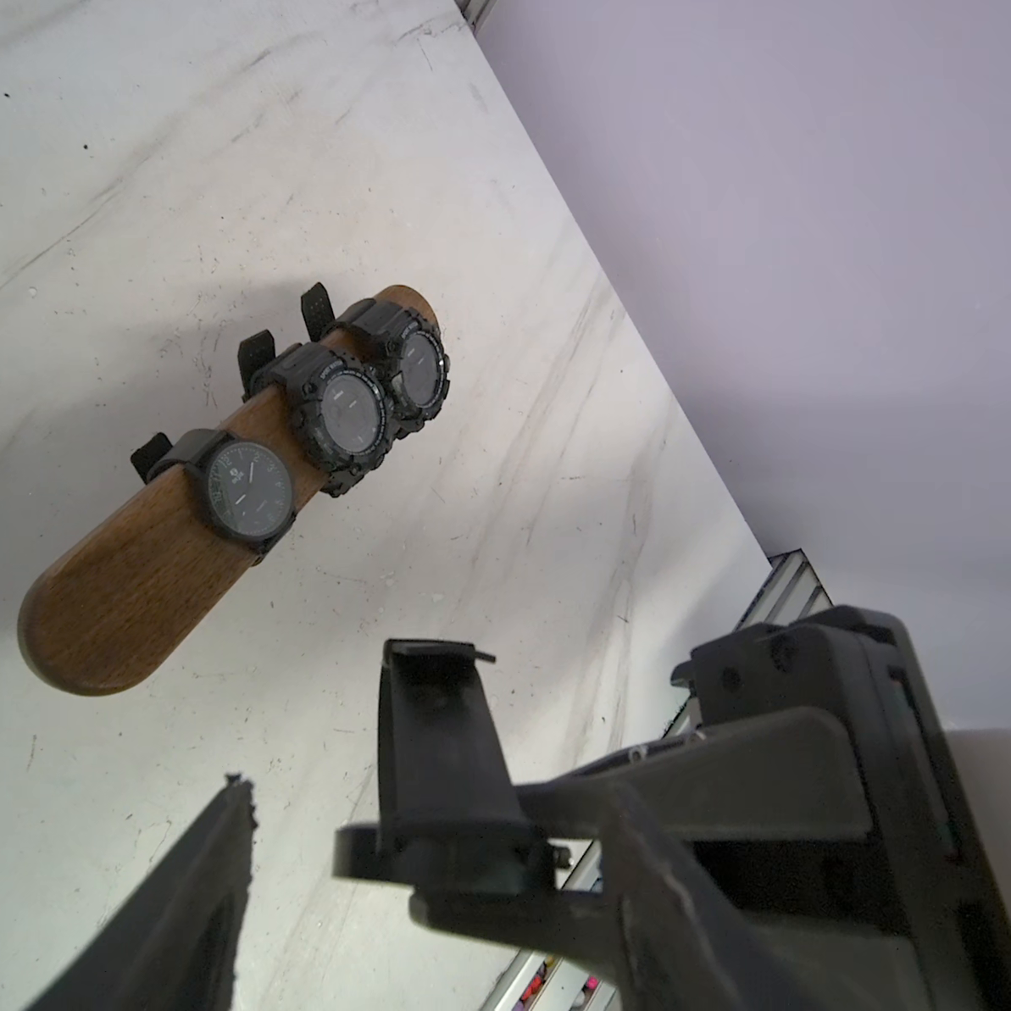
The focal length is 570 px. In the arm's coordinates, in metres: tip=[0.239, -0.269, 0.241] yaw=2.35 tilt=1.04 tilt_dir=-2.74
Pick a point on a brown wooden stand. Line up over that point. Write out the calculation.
Brown wooden stand: at (126, 602)
Going straight down, the gripper lands at: (409, 818)
Gap right in the image ≈ -0.046 m
Gap up in the image ≈ 0.063 m
Image right, in the arm's axes = (cos(yaw), sin(yaw)) = (cos(2.35), sin(2.35)) = (-0.703, 0.711)
Image up, in the arm's axes = (-sin(yaw), cos(yaw)) = (-0.711, -0.703)
Move = gap right × image right + gap up × image up = -0.046 × (-0.703, 0.711) + 0.063 × (-0.711, -0.703) = (-0.012, -0.077) m
Goal = tip + move = (0.239, -0.269) + (-0.012, -0.077) = (0.227, -0.346) m
Length of the move = √((-0.012)² + (-0.077)²) = 0.078 m
Lined up before moving (within 0.02 m)? 0.078 ≥ 0.02, so no
